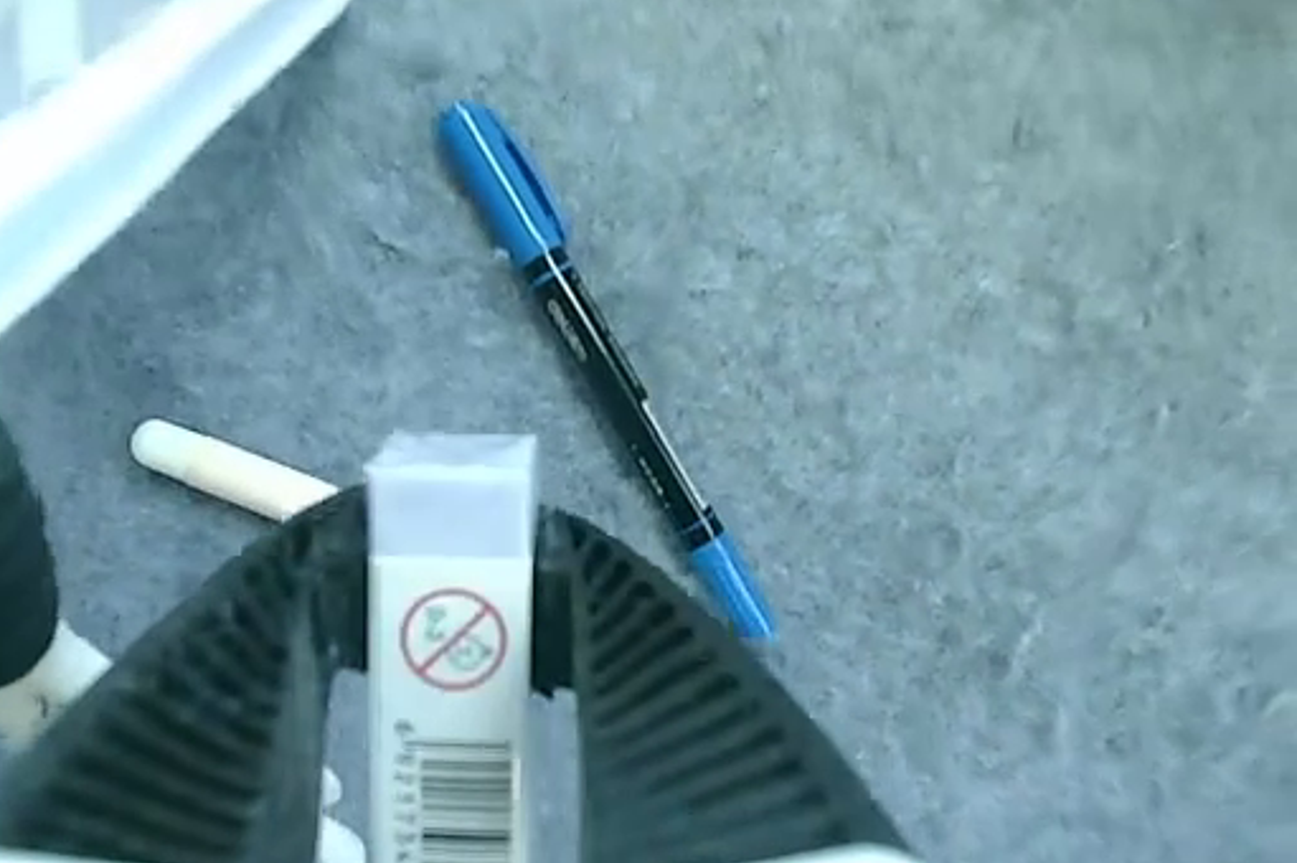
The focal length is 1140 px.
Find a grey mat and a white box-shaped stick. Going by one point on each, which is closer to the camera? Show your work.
Grey mat: at (942, 85), depth ≈ 26.9 cm
White box-shaped stick: at (453, 656), depth ≈ 11.6 cm
Compare the depths: 11.6 < 26.9
Closer: white box-shaped stick
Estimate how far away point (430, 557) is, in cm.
11.5
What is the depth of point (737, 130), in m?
0.270
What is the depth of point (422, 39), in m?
0.275
